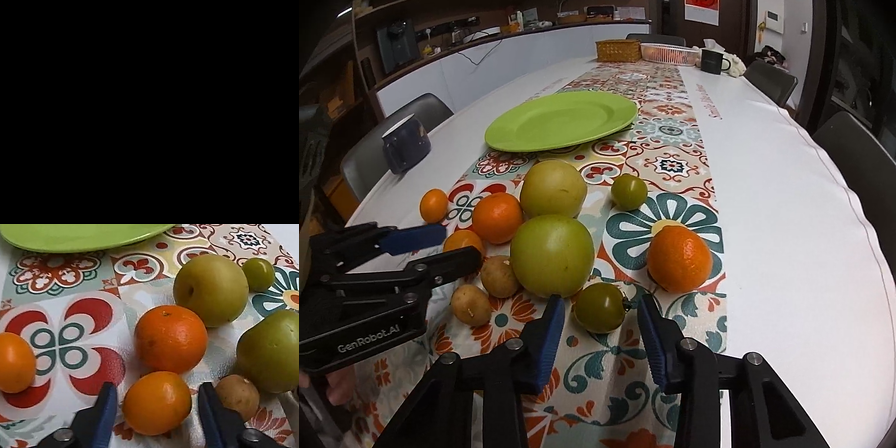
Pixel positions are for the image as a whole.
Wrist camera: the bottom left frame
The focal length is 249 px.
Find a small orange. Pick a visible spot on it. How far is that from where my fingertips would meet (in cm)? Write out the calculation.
Where the fingertips would meet: at (156, 390), depth: about 13.1 cm
Small orange: at (157, 402), depth: about 11.3 cm
Ahead = object depth - fingertip depth = 11.3 - 13.1 = -1.8 cm
Right of the fingertips: about 0.0 cm
Down from the fingertips: about 0.1 cm
Straight-line distance = sqrt(ahead^2 + right^2 + down^2) = sqrt((-1.8)^2 + 0.0^2 + 0.1^2) = 1.8 cm
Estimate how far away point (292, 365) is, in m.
0.12
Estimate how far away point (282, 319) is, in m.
0.12
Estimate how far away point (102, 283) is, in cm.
19.3
